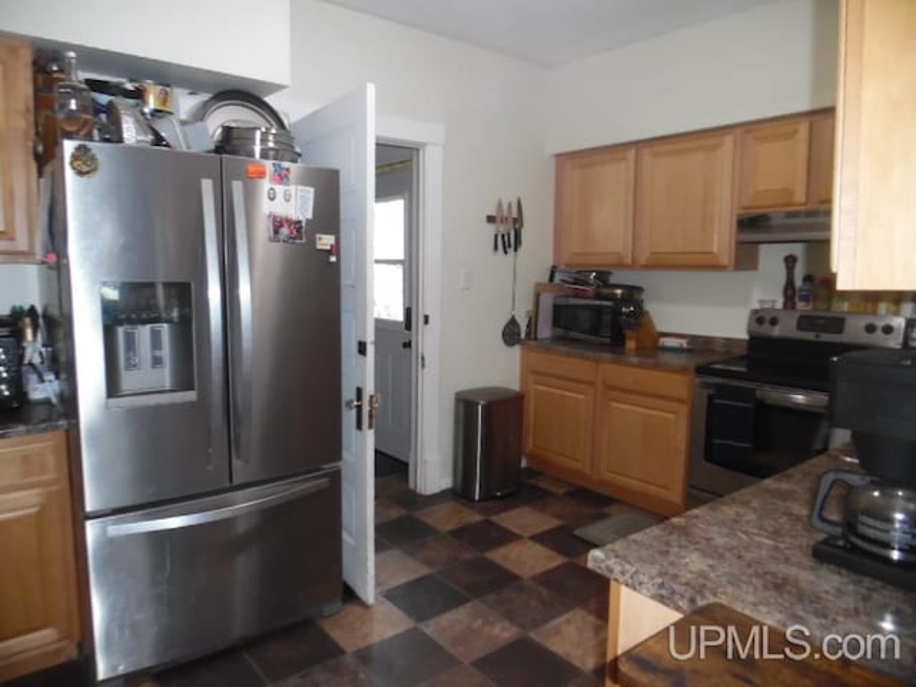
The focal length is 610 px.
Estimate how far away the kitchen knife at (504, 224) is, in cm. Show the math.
Opposite edges: (502, 201), (503, 253)
Real size across the line of sight ≈ 33.0 cm
Apparent size = sqrt((503 - 502)^2 + (253 - 201)^2) = 52 px
Distance = focal length * real size / apparent size = 610 * 33.0 / 52 = 387.1 cm
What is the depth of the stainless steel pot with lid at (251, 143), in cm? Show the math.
Opposite edges: (214, 145), (299, 153)
Real size across the line of sight ≈ 30.5 cm
Apparent size = sqrt((299 - 214)^2 + (153 - 145)^2) = 85 px
Distance = focal length * real size / apparent size = 610 * 30.5 / 85 = 218.9 cm
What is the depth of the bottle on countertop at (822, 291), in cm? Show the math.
Opposite edges: (826, 276), (822, 310)
Real size across the line of sight ≈ 17.7 cm
Apparent size = sqrt((826 - 822)^2 + (310 - 276)^2) = 34 px
Distance = focal length * real size / apparent size = 610 * 17.7 / 34 = 317.6 cm
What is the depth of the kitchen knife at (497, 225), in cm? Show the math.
Opposite edges: (500, 199), (496, 252)
Real size across the line of sight ≈ 33.4 cm
Apparent size = sqrt((500 - 496)^2 + (252 - 199)^2) = 53 px
Distance = focal length * real size / apparent size = 610 * 33.4 / 53 = 384.4 cm
